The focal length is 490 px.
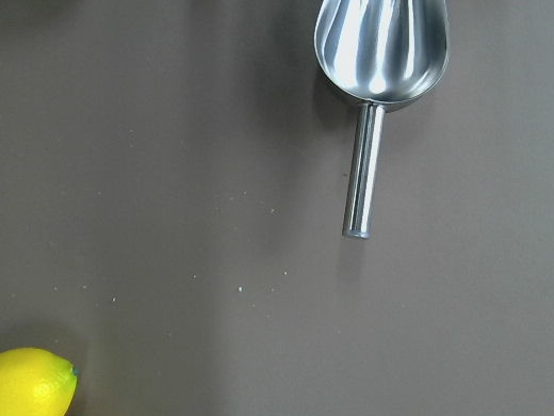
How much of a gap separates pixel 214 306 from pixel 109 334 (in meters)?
0.084

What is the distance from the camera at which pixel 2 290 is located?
38.7 centimetres

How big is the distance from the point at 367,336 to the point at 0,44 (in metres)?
0.369

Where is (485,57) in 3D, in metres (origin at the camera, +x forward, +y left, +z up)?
(0.393, -0.168, 0.122)

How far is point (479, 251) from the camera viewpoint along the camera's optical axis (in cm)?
38.9

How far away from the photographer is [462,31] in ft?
1.292

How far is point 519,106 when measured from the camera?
392 mm

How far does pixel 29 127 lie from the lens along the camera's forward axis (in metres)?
0.391

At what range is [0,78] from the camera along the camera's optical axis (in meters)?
0.392

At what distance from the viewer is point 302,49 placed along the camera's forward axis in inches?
15.48

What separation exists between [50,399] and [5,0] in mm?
305

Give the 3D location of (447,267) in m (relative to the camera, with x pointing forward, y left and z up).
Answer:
(0.388, -0.136, -0.047)

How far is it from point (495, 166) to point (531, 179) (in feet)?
0.099

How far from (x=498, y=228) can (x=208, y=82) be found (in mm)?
259

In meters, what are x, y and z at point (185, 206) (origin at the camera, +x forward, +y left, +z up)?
(0.389, 0.071, 0.001)

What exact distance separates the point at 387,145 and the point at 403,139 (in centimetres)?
1.4

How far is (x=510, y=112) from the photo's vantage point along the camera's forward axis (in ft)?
1.285

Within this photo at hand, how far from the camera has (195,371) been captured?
1.266ft
